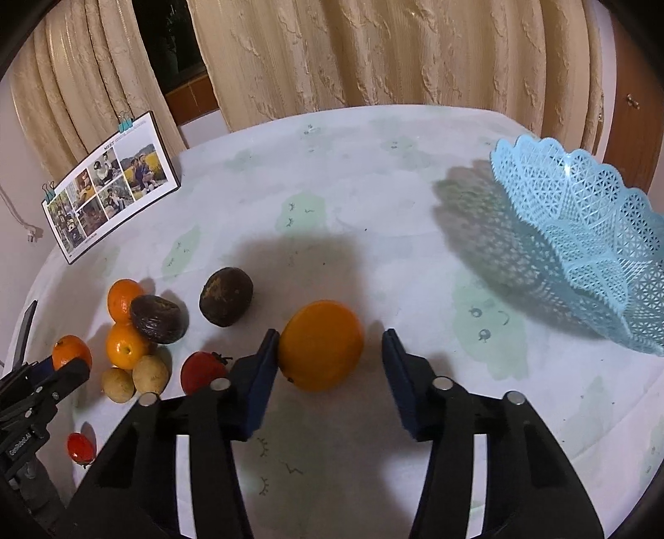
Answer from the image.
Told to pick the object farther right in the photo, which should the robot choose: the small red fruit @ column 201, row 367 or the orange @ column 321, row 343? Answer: the orange
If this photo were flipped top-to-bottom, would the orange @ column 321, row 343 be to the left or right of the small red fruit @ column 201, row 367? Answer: right
